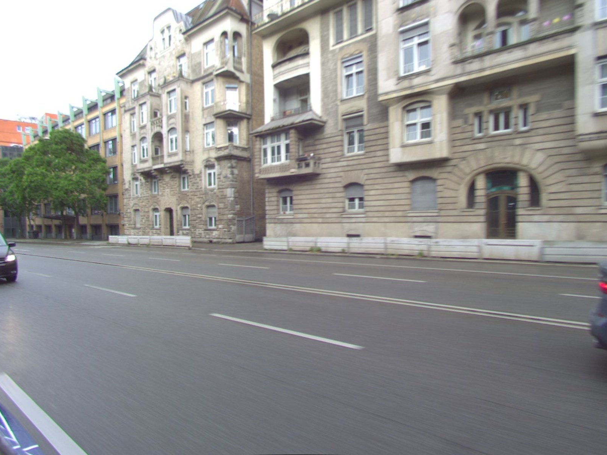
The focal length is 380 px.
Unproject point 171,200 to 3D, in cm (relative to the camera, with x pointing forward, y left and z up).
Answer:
(3538, 1239, 251)

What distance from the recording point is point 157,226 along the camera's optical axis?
38.1 metres

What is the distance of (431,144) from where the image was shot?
60.5 ft

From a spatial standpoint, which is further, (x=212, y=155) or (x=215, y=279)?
(x=212, y=155)

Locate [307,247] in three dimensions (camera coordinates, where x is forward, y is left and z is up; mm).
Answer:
(21178, -200, -1104)

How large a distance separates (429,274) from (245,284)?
216 inches

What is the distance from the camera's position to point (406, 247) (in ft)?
56.7

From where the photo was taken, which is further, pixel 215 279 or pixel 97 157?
pixel 97 157

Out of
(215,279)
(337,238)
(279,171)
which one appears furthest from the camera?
(279,171)

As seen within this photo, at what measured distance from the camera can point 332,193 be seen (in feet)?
76.3

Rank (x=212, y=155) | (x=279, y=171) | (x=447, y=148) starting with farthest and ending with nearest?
(x=212, y=155), (x=279, y=171), (x=447, y=148)

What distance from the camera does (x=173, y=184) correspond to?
3510cm

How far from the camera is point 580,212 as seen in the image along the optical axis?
1530 centimetres

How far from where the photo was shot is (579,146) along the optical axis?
1521 centimetres

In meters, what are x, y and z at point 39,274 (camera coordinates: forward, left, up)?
(13.35, 9.36, -1.61)

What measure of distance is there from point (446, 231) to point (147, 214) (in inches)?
1195

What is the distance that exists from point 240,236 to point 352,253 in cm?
1327

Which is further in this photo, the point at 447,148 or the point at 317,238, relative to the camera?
the point at 317,238

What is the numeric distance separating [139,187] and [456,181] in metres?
32.6

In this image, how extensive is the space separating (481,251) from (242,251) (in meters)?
14.4

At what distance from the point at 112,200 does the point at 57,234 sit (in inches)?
1051

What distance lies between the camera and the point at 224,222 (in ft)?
99.6

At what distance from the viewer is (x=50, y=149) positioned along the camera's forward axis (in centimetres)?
4758
